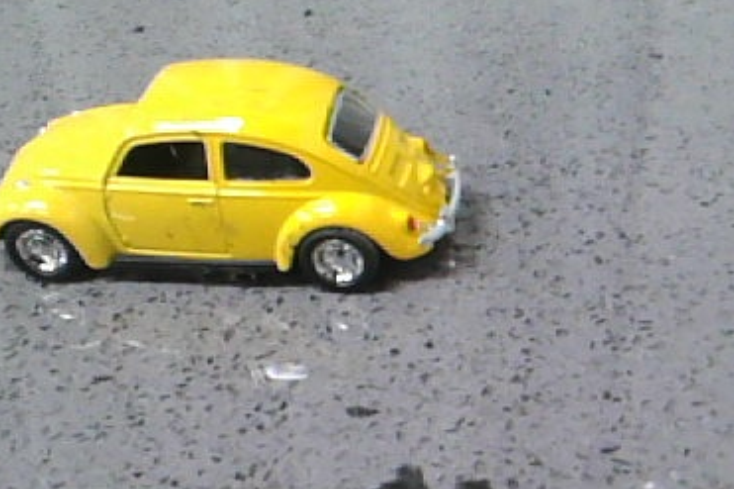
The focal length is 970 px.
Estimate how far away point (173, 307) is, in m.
0.22
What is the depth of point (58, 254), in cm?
22.4
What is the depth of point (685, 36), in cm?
32.4
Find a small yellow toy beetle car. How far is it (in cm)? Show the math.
Position in the image: (222, 173)
Edge pixels: (8, 164), (459, 182)
Size in the image = √((459 − 8)² + (182 − 164)²) = 451 px
Actual size ≈ 10.6 cm
Distance = focal length × actual size ÷ size in the image = 970 × 10.6 ÷ 451 = 22.8 cm
